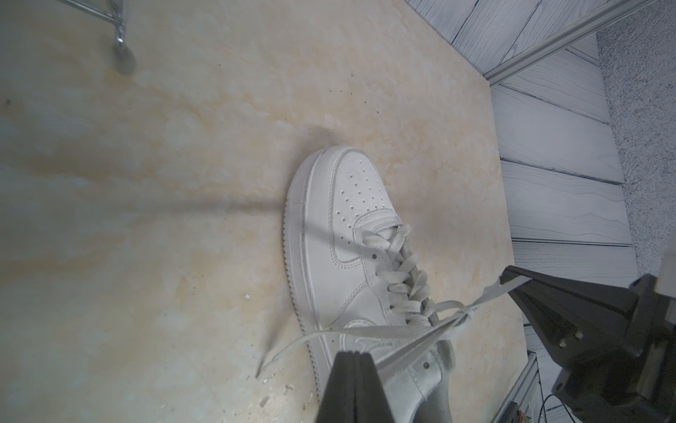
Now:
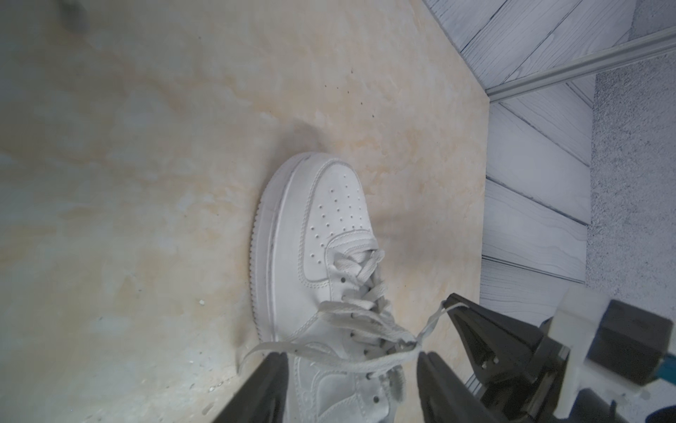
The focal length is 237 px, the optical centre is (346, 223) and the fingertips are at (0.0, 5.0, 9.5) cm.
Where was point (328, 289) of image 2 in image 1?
[362, 266]
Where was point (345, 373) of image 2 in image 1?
[391, 345]
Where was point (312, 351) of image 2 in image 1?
[355, 328]
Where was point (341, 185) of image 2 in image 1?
[358, 170]
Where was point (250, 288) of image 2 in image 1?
[288, 280]
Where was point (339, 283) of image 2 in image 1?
[371, 260]
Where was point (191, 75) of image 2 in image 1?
[216, 97]
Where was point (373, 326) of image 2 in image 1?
[411, 296]
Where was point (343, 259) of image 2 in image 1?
[371, 236]
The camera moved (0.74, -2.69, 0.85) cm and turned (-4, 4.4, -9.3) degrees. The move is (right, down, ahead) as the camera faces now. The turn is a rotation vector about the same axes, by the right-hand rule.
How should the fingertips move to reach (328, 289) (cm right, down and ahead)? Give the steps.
In image 1: (362, 266)
Lens distortion: small
Without the rotation = (362, 266) rotated by (4, -4.4, 9.3) degrees = (338, 250)
Parallax in y = 250 - 289 = -39 px
Pixels from centre = 250 - 223 = 27 px
Depth = (focal length × move down - pixels from centre × move ahead) / parallax = (237 × (-2.69) - 27 × 0.85) / (-39) = (-637.53 - 22.95) / (-39) = -660.48 / (-39) = 16.9 cm
Right of the camera ≈ -1.2 cm
Down from the camera ≈ 4.4 cm
Offset = (right, down, depth) - fingertips = (-1.2, 4.4, 16.9) - (0.0, 5.0, 9.5) = (-1.2, -0.6, 7.4) cm
Is that point where the fingertips would close? no
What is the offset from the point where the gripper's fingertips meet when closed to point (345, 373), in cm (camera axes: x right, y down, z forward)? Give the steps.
In image 1: (391, 345)
Lens distortion: small
Without the rotation = (391, 345) rotated by (4, -4.4, 9.3) degrees = (353, 328)
Parallax in y = 328 - 373 = -45 px
Pixels from centre = 328 - 223 = 105 px
Depth = (focal length × move down - pixels from centre × move ahead) / parallax = (237 × (-2.69) - 105 × 0.85) / (-45) = (-637.53 - 89.25) / (-45) = -726.78 / (-45) = 16.2 cm
Right of the camera ≈ 0.0 cm
Down from the camera ≈ 9.6 cm
Offset = (right, down, depth) - fingertips = (0.0, 9.6, 16.2) - (0.0, 5.0, 9.5) = (0.0, 4.6, 6.7) cm
Is that point where the fingertips would close? no
